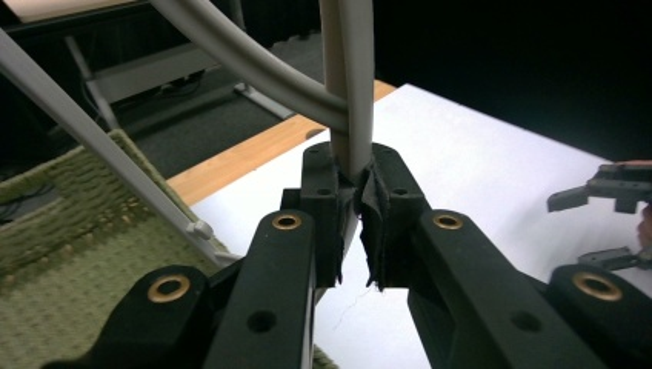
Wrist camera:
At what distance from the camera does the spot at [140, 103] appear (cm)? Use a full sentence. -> From the viewpoint of this photo, the spot at [140, 103] is 199.9 centimetres away.
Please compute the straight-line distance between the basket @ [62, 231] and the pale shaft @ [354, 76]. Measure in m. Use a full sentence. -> The Euclidean distance from the basket @ [62, 231] to the pale shaft @ [354, 76] measures 0.459 metres.
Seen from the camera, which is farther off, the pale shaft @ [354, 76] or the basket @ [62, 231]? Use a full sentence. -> Checking the pale shaft @ [354, 76] against the basket @ [62, 231], the farther from the camera turns out to be the basket.
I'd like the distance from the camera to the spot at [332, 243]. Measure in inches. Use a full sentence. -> The camera sees the spot at [332, 243] at a depth of 3.4 inches.
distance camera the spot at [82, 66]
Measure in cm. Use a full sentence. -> From where the picture was taken, the spot at [82, 66] is about 131.6 centimetres away.
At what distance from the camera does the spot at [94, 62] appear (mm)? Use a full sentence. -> The distance between the lens and the spot at [94, 62] is 1400 millimetres.
